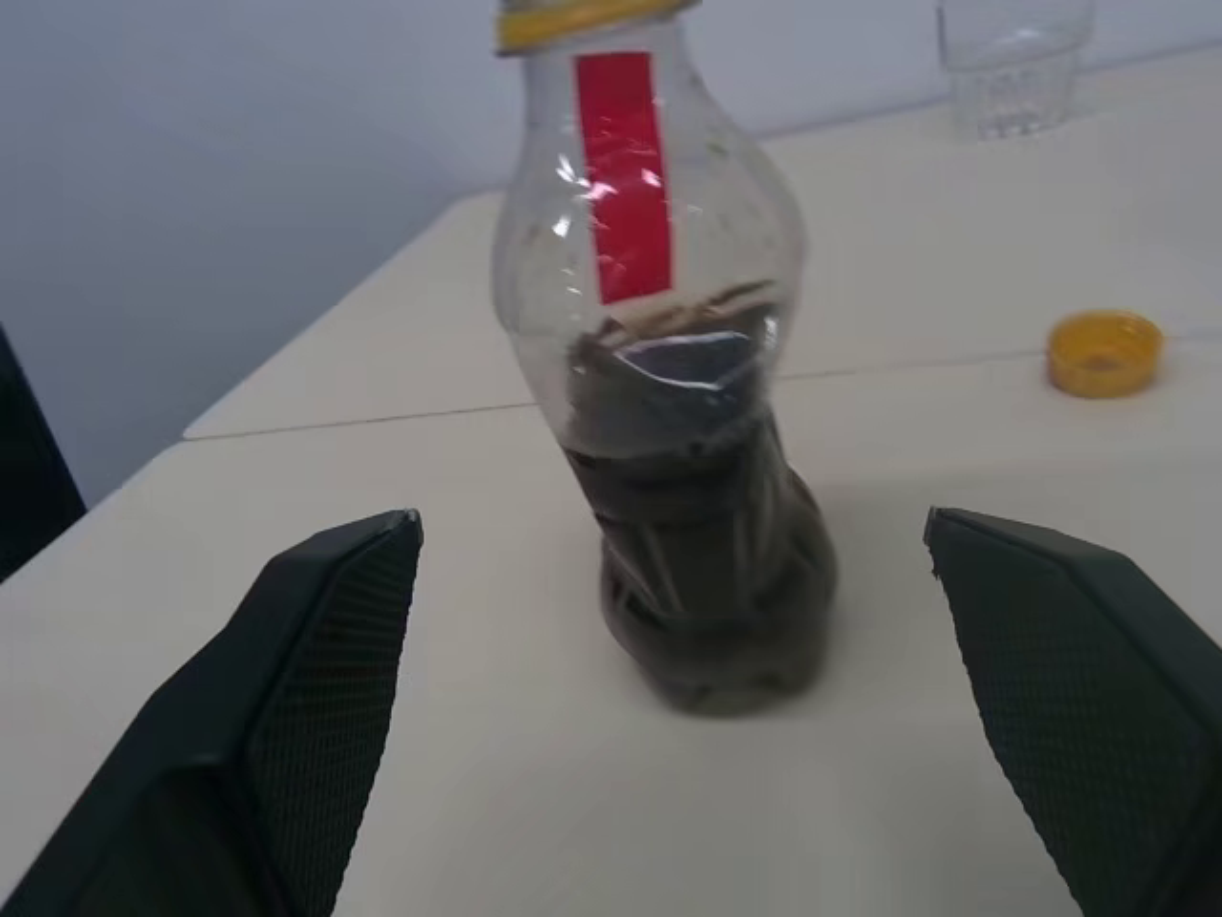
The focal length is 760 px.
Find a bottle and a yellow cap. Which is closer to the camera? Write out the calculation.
Bottle: pixel (990, 58), depth ≈ 46.9 cm
Yellow cap: pixel (1104, 354), depth ≈ 25.4 cm
Comparison: 25.4 < 46.9
Answer: yellow cap
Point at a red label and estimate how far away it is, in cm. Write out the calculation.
Pixel: (631, 205)
Edges: (612, 54), (639, 295)
Size in the image = √((639 − 612)² + (295 − 54)²) = 243 px
Real size ≈ 3.9 cm
Distance from the camera = focal length × real size / size in the image = 760 × 3.9 / 243 = 12.2 cm
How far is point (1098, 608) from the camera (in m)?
0.069
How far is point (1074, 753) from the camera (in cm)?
7.2
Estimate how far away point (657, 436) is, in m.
0.142
